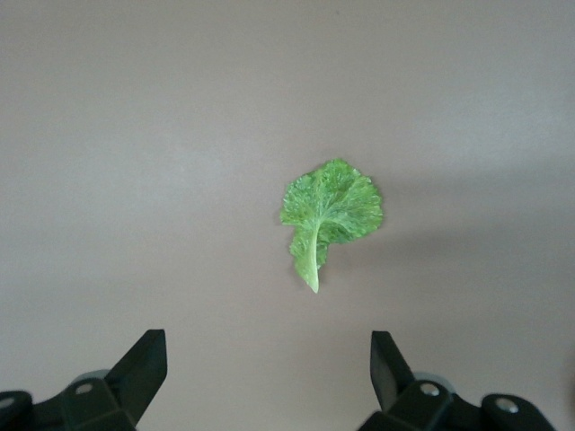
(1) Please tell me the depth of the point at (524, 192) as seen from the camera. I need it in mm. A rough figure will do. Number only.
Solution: 456
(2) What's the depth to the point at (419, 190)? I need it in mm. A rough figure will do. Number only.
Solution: 462
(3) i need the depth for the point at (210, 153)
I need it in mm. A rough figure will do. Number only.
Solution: 467
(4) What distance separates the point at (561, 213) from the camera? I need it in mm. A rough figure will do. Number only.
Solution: 457
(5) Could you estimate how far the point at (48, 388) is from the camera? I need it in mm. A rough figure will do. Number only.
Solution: 517
